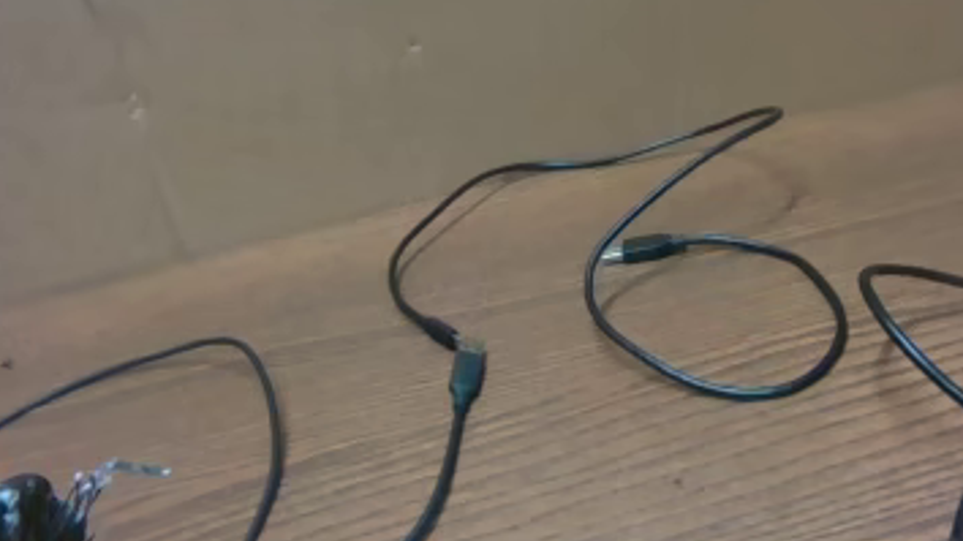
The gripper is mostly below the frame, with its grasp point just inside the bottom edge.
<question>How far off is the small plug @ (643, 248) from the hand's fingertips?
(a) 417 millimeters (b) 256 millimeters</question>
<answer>a</answer>
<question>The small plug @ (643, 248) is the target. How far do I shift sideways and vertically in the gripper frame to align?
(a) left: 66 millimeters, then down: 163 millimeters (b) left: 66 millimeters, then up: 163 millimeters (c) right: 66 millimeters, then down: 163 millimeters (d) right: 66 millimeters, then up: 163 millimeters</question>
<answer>c</answer>
